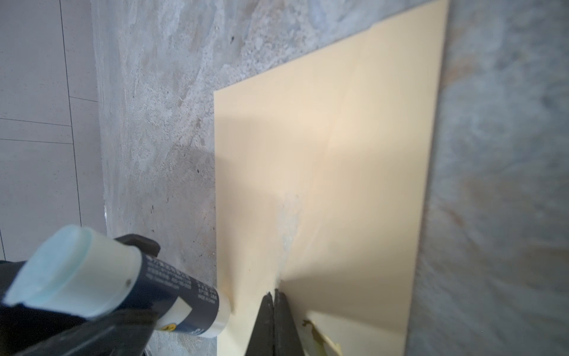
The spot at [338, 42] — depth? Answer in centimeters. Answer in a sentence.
The range from the camera to the spot at [338, 42] is 7.0 cm.

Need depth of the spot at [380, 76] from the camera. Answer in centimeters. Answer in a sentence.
The spot at [380, 76] is at a depth of 6.2 cm.

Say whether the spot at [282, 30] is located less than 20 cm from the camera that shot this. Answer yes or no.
Yes

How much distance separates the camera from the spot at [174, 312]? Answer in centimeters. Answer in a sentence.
The range from the camera to the spot at [174, 312] is 8.7 cm.

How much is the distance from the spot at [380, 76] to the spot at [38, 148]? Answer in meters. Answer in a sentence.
The estimated distance from the spot at [38, 148] to the spot at [380, 76] is 0.662 m.

